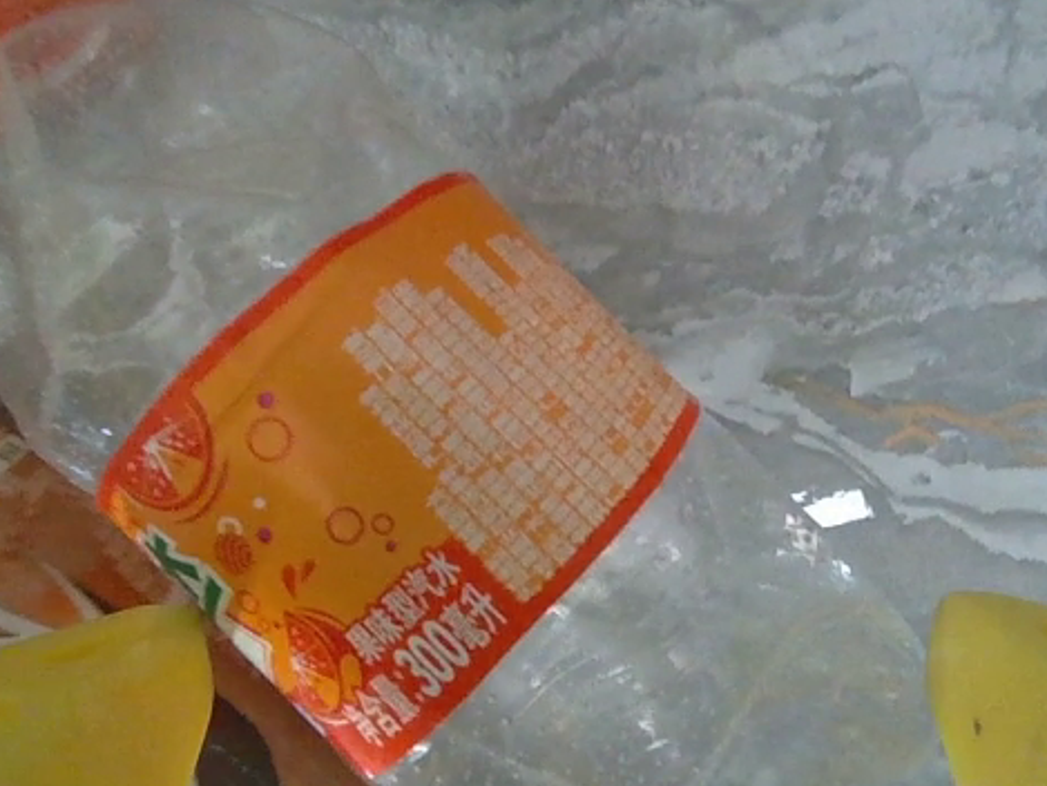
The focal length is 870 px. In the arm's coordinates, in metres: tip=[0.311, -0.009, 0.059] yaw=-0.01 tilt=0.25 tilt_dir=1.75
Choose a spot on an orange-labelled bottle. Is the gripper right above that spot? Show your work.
Orange-labelled bottle: pixel (402, 470)
Where the gripper would land: (579, 471)
Offset right in the picture ≈ -0.015 m
Offset up in the picture ≈ 0.022 m
Picture right, in the arm's axes = (cos(yaw), sin(yaw)) = (cos(-0.01), sin(-0.01)) = (1.000, -0.010)
Picture up, in the arm's axes = (-sin(yaw), cos(yaw)) = (0.010, 1.000)
Move = offset right · picture right + offset up · picture up = -0.015 · (1.000, -0.010) + 0.022 · (0.010, 1.000) = (-0.015, 0.022) m
New position = tip + move = (0.311, -0.009) + (-0.015, 0.022) = (0.296, 0.013) m
Distance to move = √((-0.015)² + 0.022²) = 0.027 m
Lined up (within 0.02 m)? 0.027 ≥ 0.02, so no
